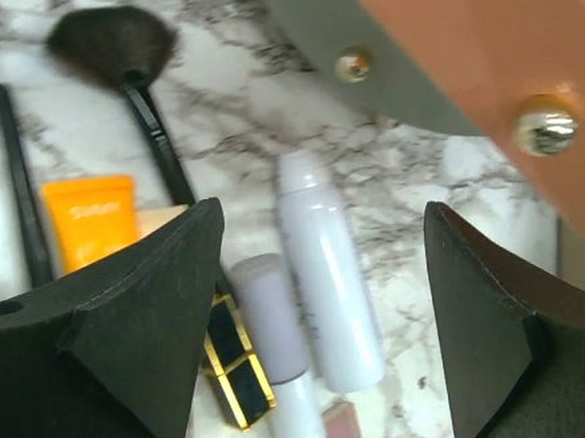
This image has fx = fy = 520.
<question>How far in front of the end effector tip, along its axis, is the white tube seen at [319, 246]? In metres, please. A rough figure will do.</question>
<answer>Roughly 0.08 m ahead of the tips.</answer>
